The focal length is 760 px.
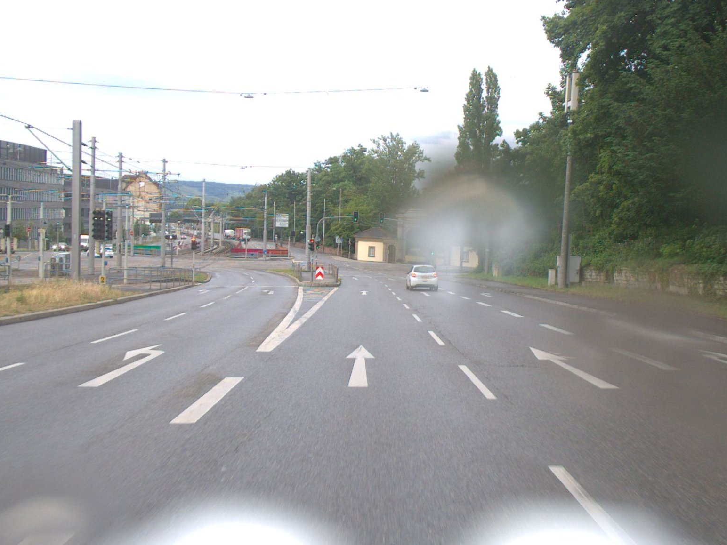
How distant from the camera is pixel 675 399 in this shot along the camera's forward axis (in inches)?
329

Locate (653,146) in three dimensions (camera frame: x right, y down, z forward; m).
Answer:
(9.05, -3.75, 23.32)

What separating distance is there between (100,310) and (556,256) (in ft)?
115

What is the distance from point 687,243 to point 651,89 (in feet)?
25.0

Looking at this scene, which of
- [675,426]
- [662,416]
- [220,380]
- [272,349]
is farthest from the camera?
[272,349]

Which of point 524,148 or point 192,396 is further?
point 524,148

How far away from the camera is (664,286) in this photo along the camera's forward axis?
3093 centimetres

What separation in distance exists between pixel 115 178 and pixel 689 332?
53.9 metres

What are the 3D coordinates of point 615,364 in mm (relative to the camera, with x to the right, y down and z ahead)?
(3793, 1325, 11318)

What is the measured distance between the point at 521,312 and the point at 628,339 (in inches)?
311

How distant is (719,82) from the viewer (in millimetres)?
22327

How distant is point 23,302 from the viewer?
71.5ft

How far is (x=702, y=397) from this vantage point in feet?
28.0

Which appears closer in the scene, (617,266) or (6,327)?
(6,327)

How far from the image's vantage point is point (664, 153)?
21913mm

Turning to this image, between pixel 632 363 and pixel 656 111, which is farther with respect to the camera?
pixel 656 111

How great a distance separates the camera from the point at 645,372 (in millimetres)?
10435

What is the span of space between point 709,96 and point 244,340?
15309mm

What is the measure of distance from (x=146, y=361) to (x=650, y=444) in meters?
7.65

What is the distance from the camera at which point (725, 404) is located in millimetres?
8079

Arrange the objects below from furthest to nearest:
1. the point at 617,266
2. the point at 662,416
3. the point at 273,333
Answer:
the point at 617,266, the point at 273,333, the point at 662,416

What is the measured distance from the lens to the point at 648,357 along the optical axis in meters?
12.3

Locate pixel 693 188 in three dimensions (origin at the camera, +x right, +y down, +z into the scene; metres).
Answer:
(9.51, -2.31, 21.50)
